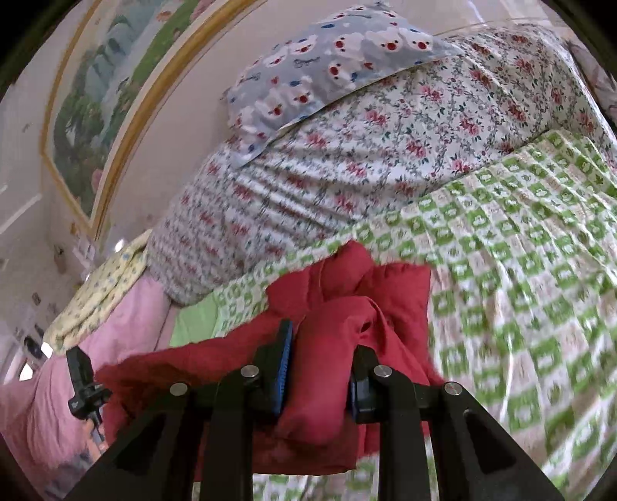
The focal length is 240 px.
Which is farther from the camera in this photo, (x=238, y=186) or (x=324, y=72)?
(x=238, y=186)

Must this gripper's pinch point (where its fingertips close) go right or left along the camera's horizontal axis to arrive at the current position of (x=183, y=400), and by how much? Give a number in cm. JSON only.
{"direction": "left", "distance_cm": 4.4}

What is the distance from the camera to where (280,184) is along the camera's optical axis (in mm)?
536

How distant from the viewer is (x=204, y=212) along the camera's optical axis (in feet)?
1.98

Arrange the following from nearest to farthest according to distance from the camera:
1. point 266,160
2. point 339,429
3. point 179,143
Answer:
1. point 339,429
2. point 266,160
3. point 179,143

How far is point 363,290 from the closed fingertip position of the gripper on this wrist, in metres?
0.24

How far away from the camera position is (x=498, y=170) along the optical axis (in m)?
0.37

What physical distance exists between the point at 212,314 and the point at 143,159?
71.9cm

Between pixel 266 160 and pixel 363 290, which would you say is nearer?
pixel 363 290

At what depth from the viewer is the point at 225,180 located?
1.777ft

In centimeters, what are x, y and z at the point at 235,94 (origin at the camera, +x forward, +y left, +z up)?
(46.7, 19.9, 43.2)

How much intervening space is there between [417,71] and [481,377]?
1.940 ft

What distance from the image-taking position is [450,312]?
304 mm

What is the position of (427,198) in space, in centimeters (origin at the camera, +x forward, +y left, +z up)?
(46.7, -25.1, 14.4)

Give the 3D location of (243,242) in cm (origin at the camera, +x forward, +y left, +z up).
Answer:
(62.9, 18.9, 5.9)

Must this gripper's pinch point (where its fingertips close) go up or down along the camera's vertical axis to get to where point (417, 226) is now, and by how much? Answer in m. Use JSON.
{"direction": "up", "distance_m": 0.114}

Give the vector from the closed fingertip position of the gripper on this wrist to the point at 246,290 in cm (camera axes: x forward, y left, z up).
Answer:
(58.4, 20.8, -4.7)

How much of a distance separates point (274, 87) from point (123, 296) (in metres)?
0.87

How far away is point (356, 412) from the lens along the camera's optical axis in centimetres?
6.7

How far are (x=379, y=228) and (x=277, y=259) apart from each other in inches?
11.51

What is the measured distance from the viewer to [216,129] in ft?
2.17

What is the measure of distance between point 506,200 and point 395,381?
0.46 metres

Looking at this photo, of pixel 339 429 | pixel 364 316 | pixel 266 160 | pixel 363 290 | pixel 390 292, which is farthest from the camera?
pixel 266 160

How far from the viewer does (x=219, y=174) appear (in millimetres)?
542

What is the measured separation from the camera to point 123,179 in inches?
31.61

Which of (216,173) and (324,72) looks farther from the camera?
(216,173)

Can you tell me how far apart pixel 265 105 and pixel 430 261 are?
1.580 ft
